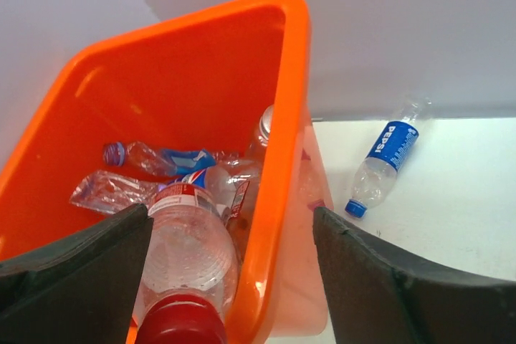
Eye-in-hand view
**If the red cap seen at [182, 320] were moved halfway toward the bottle seen at [384, 160], would it then be right of the bottle seen at [384, 160] in the camera's view?**
no

**Pulled directly away from the camera, would the red cap seen at [182, 320] lead the way ahead of the bottle seen at [384, 160]?**
no

